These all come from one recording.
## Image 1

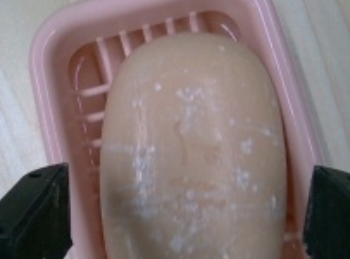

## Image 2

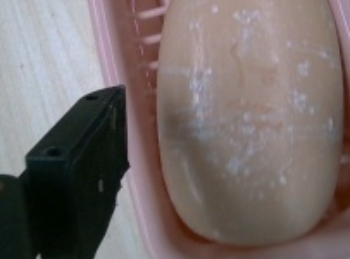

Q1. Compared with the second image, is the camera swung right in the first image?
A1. yes

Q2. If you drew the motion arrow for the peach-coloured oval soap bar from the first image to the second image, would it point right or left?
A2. right

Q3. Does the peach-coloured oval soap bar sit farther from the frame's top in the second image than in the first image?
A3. no

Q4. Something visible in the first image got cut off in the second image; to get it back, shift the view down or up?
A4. up

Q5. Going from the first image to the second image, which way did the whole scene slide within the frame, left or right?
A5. right

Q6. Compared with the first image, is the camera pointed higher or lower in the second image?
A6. lower

